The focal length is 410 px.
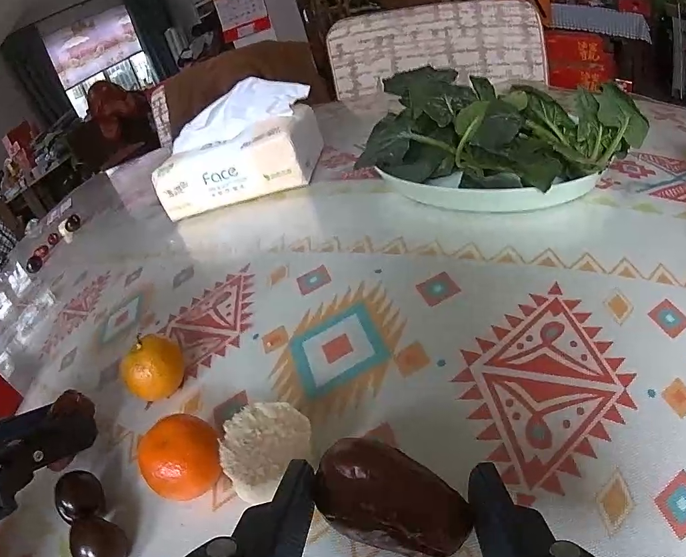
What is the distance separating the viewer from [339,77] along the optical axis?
2.519 feet

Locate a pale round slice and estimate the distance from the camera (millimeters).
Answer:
(265, 448), 127 millimeters

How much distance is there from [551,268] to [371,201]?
13.8 cm

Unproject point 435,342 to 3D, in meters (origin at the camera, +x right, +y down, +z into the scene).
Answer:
(0.040, 0.027, 0.172)

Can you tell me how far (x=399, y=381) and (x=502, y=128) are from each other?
0.147 m

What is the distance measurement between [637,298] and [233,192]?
1.010 feet

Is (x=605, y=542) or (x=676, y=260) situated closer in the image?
(x=605, y=542)

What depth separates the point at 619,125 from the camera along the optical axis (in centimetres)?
19.4

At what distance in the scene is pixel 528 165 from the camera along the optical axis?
20.0 cm

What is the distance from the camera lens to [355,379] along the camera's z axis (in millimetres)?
168

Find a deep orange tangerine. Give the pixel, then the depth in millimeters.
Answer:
(178,456), 131 millimeters

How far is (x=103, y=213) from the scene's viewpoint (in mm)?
542

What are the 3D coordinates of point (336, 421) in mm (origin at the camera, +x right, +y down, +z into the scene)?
(-3, 56, 155)

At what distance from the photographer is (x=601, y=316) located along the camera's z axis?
15.6 cm

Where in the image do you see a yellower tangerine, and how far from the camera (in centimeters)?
(153, 367), 17.9 centimeters

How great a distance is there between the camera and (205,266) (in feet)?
0.945

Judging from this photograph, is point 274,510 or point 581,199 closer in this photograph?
point 274,510

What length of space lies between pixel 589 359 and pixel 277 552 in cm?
13.7

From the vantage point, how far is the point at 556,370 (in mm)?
143

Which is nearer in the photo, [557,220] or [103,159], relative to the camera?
[557,220]
